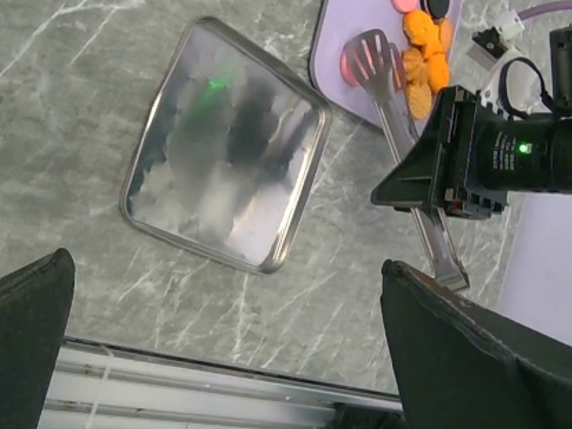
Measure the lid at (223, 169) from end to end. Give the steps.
Actual span ≈ 19.3 cm
Endpoints: (194, 251), (265, 51)
Apparent span = √((265 − 194)² + (251 − 51)²) = 212 px
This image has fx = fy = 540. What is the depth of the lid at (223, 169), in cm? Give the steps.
Distance from the camera = focal length × actual span ÷ apparent span = 540 × 19.3 ÷ 212 = 49.2 cm
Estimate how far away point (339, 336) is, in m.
0.611
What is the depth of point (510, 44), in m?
0.440
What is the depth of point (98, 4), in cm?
39.9
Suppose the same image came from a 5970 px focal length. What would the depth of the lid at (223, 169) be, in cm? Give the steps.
Distance from the camera = focal length × actual span ÷ apparent span = 5970 × 19.3 ÷ 212 = 543.5 cm
